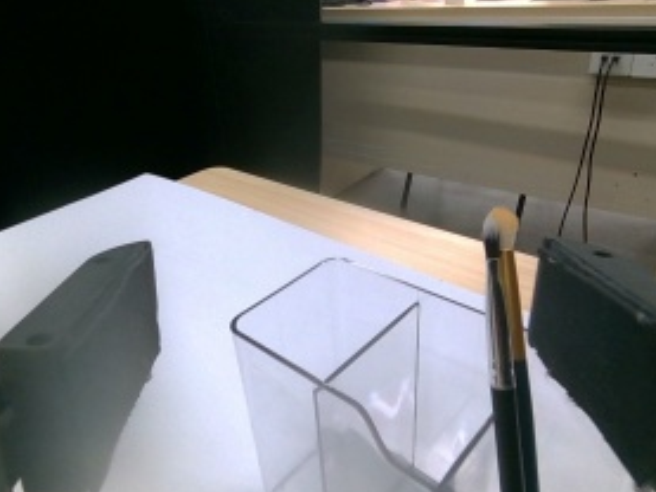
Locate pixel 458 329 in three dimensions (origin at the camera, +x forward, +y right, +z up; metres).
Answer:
(0.191, 0.047, -0.031)

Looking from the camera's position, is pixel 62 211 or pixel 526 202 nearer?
pixel 62 211

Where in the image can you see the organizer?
(356,391)

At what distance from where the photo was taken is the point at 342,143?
1.792 m

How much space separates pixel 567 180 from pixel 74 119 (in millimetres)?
1266

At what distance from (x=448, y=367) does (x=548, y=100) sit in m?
1.292

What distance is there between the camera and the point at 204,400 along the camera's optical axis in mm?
287

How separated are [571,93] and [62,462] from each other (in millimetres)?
1418

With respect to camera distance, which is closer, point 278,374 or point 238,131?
point 278,374

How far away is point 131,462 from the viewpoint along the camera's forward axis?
0.252m

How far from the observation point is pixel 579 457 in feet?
0.565

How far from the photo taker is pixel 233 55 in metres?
1.420

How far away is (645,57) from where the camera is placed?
1140 mm

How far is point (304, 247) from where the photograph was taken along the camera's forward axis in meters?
0.430

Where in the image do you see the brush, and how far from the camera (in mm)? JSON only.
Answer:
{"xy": [505, 355], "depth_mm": 164}

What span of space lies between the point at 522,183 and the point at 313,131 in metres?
0.598

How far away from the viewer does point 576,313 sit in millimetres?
92

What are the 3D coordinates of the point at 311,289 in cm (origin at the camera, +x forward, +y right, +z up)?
(20.9, -0.7, -1.8)

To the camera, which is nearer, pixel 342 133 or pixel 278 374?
pixel 278 374
